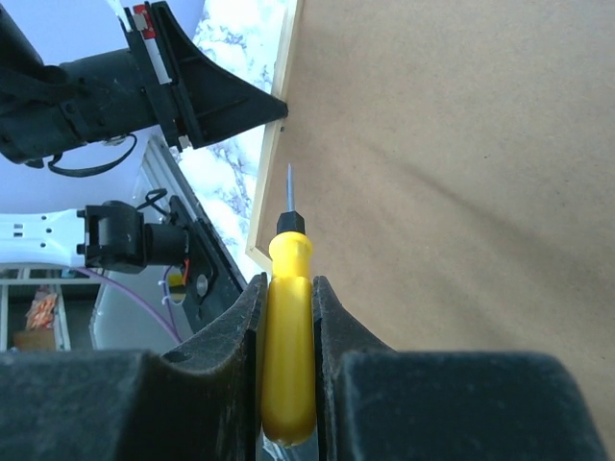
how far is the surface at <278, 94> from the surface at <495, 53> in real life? ~18.4cm
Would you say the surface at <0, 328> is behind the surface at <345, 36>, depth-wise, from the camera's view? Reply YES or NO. YES
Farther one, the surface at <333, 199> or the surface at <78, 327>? the surface at <78, 327>
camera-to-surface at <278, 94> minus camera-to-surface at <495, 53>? ~12.4cm
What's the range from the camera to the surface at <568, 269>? ~19.2cm
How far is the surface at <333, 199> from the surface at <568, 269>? ~16.9cm
